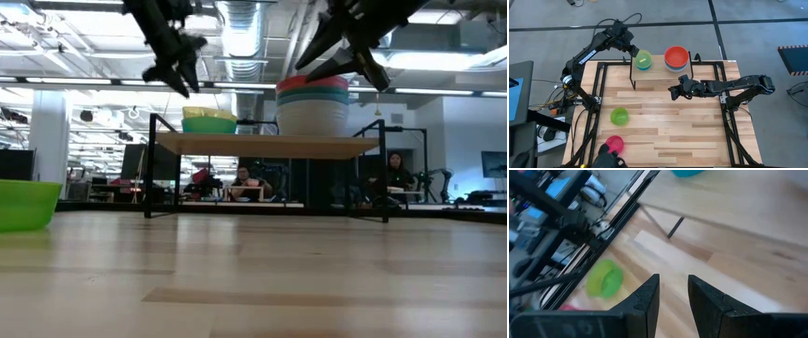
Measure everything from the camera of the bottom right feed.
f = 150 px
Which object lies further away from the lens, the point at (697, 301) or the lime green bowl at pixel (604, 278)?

the lime green bowl at pixel (604, 278)

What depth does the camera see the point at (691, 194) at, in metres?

0.251 metres

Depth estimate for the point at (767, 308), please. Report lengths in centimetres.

24.8 centimetres

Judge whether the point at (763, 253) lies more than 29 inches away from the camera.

no

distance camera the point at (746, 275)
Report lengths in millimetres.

289 millimetres

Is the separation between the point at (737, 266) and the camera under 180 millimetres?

no

